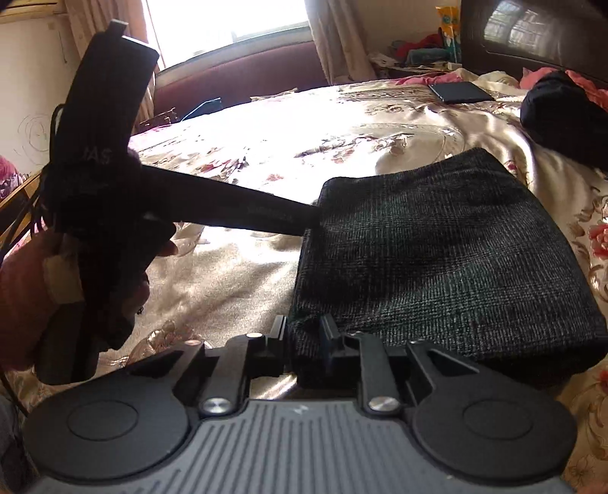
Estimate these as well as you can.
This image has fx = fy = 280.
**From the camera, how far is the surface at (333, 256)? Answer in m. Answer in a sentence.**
The distance between the camera and the surface at (333, 256) comes out to 0.20 m.

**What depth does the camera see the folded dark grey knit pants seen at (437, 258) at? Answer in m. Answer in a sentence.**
From where the picture was taken, the folded dark grey knit pants seen at (437, 258) is about 0.17 m away.

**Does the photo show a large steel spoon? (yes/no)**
no

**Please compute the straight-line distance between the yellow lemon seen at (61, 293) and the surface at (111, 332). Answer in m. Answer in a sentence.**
I can't see the yellow lemon here.

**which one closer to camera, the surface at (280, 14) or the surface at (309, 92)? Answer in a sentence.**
In this photo, of the surface at (280, 14) and the surface at (309, 92), the one closer to the camera is the surface at (309, 92).

